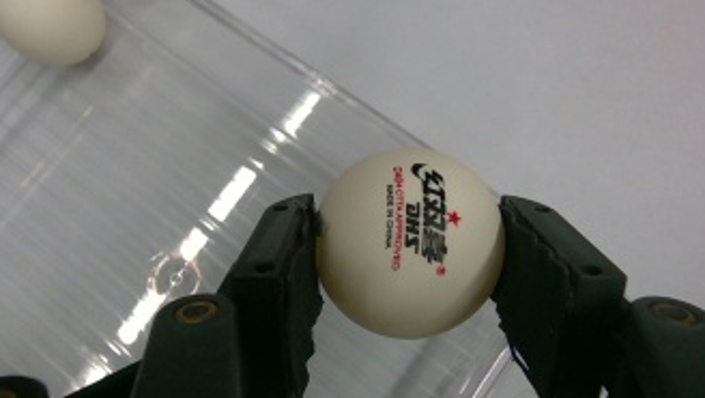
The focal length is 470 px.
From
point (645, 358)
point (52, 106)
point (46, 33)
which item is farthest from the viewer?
point (52, 106)

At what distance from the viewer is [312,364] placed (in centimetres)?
18.6

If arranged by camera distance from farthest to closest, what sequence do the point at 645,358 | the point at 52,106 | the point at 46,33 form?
the point at 52,106
the point at 46,33
the point at 645,358

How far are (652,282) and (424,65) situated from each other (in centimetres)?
13.4

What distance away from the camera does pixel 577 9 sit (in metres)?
0.214

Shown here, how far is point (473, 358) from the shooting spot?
0.604 feet

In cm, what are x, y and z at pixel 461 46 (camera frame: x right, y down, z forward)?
(4.9, -6.9, 21.2)

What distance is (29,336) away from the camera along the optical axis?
0.629ft

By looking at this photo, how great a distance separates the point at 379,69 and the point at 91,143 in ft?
0.429

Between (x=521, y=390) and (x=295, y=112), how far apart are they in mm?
149

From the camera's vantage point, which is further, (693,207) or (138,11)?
(138,11)

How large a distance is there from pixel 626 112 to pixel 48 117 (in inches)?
10.07

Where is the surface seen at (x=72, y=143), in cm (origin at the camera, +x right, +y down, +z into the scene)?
(-12.3, -2.4, 20.7)

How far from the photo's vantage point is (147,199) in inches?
7.93

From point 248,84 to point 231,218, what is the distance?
61 millimetres

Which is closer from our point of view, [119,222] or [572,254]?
[572,254]

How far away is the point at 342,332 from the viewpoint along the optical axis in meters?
0.188

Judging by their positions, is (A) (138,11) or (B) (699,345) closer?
(B) (699,345)

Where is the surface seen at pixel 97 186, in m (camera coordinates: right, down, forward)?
(-0.110, -0.005, 0.203)

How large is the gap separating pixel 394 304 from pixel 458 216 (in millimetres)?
21

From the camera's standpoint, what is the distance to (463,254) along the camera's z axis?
0.087m

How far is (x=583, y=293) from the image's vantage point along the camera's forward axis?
7.0 cm

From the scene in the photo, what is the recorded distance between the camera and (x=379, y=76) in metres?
0.210
